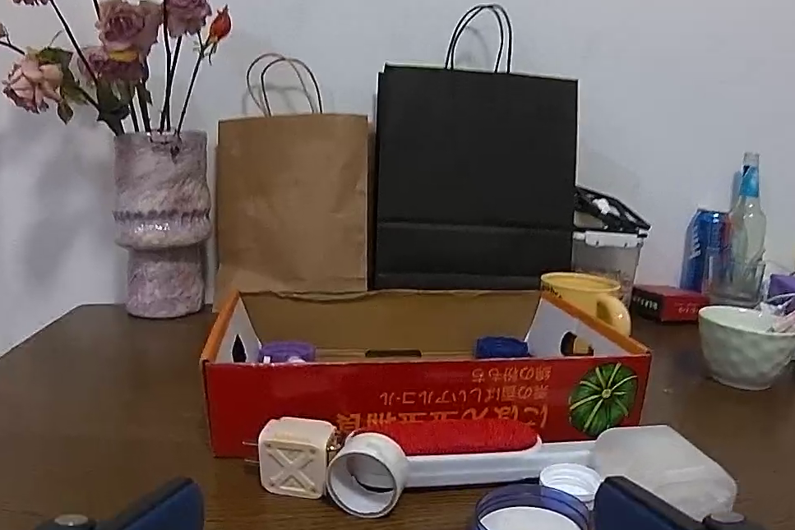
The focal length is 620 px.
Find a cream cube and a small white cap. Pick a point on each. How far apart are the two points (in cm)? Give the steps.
Cream cube: at (293, 470), depth ≈ 35.8 cm
Small white cap: at (569, 482), depth ≈ 35.9 cm
Offset in the image plane ≈ 16.7 cm
Depth offset = 35.9 − 35.8 = 0.1 cm
Straight-line distance = √(offset in the image plane² + depth offset²) = √(16.7² + 0.1²) = 16.7 cm
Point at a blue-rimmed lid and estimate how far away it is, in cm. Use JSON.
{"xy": [532, 529], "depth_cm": 32.3}
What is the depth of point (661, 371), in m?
0.614
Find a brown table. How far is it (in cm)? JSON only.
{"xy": [18, 441], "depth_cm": 39.8}
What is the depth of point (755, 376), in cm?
55.0
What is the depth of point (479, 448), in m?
0.375
